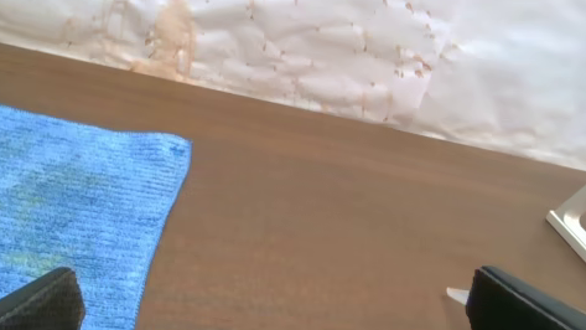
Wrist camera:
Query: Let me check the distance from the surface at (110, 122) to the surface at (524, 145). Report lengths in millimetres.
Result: roughly 636 mm
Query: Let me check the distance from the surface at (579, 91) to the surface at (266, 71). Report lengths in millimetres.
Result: roughly 485 mm
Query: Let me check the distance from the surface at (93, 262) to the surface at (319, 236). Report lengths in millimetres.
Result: roughly 195 mm
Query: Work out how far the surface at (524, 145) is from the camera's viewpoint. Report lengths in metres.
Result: roughly 0.685 m
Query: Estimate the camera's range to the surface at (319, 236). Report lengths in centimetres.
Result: roughly 38.3 cm
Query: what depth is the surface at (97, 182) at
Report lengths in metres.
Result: roughly 0.351 m
